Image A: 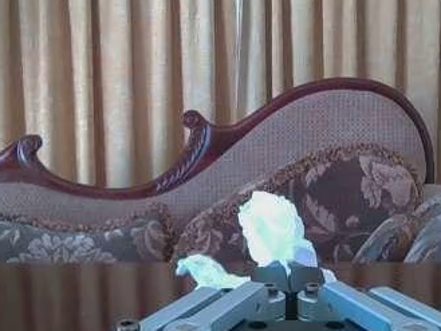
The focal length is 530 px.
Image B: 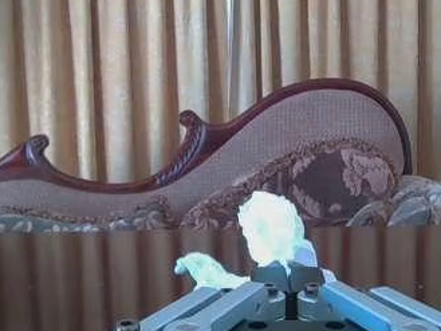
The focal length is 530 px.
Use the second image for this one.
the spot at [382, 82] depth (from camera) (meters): 2.4
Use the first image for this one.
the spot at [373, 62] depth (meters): 2.3
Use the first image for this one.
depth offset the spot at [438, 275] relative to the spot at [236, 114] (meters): -1.7
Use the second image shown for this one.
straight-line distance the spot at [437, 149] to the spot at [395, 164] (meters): 0.7
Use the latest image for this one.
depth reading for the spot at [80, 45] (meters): 2.5
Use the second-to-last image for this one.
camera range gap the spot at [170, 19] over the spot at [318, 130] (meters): 0.6
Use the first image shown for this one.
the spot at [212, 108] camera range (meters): 2.3
